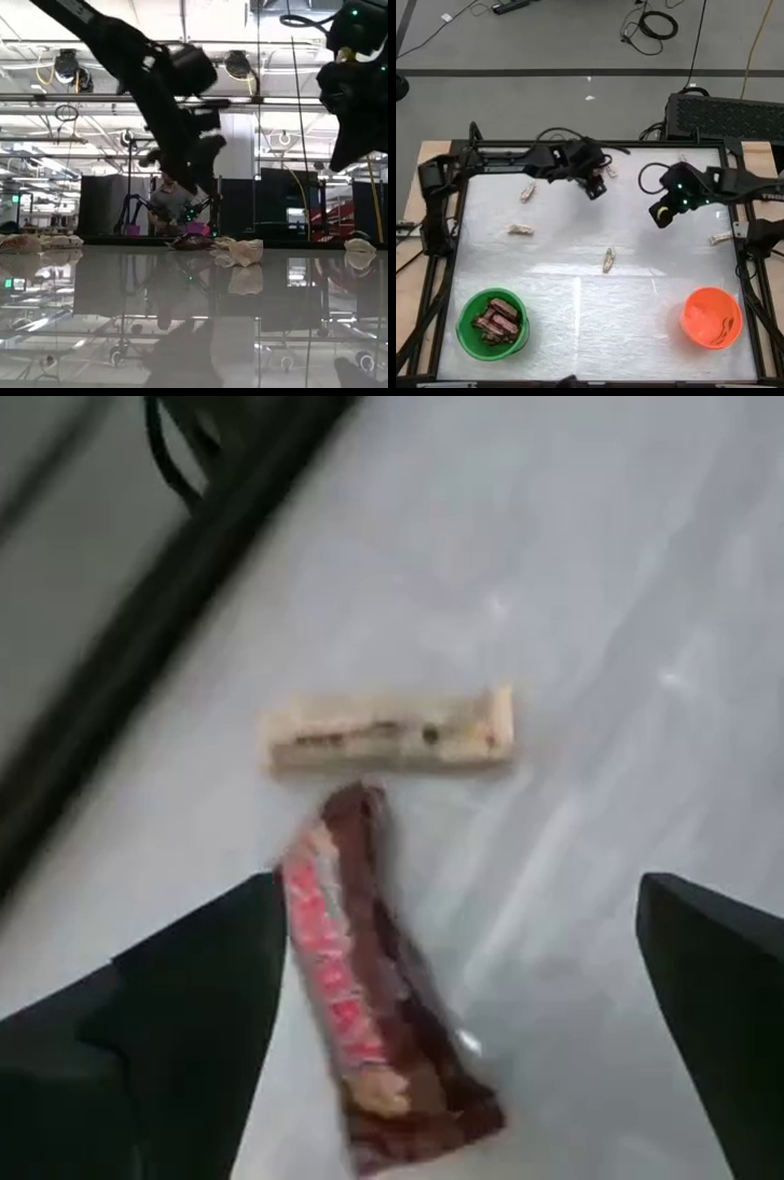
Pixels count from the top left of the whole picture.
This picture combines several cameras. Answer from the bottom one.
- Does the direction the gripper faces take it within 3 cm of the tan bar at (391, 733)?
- Yes.
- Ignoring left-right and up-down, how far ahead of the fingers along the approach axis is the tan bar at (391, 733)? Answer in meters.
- About 0.101 m.
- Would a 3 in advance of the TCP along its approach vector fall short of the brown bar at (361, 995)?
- No.
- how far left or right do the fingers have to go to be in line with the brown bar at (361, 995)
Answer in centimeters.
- Around 2.0 cm left.
